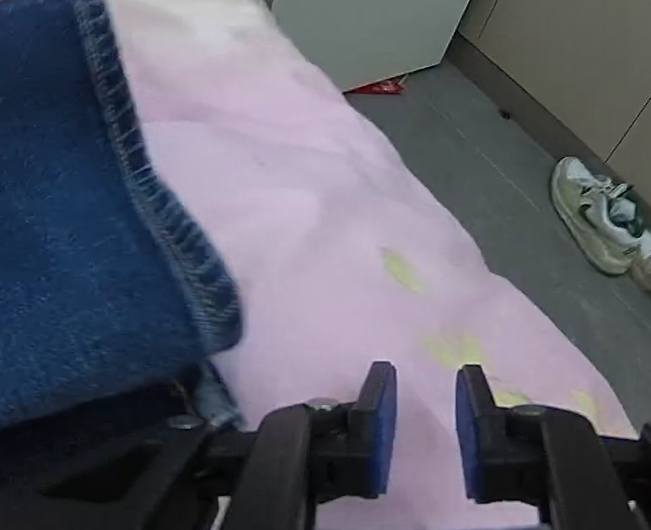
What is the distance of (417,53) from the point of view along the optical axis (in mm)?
1238

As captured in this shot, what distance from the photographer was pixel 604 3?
3.350 ft

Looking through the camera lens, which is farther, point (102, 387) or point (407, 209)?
point (407, 209)

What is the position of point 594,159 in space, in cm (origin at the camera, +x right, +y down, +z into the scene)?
(53.8, -21.2, 117.8)

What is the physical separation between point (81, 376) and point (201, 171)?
8.8 centimetres

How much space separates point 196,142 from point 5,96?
0.237 ft

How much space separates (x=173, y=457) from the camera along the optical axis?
0.266ft

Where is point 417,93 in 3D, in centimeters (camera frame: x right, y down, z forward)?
(18.7, -35.6, 126.7)

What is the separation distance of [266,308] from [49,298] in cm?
5.9

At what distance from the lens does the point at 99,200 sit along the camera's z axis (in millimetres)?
179

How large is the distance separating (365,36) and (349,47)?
0.036 m

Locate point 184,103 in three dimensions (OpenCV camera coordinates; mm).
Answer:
(-61, -66, 254)

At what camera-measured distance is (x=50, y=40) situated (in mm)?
193

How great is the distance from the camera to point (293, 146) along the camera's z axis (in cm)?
25.6

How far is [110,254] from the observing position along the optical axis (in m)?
0.167

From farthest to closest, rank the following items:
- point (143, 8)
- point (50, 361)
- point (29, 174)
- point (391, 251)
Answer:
point (143, 8), point (391, 251), point (29, 174), point (50, 361)

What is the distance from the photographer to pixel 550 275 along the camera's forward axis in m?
1.044

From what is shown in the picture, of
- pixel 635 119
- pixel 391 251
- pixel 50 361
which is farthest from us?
pixel 635 119

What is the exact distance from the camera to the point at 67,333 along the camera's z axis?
0.147 metres

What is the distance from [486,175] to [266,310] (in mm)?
1057

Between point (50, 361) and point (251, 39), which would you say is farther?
point (251, 39)

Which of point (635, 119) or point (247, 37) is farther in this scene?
point (635, 119)

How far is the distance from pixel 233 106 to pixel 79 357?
0.155m
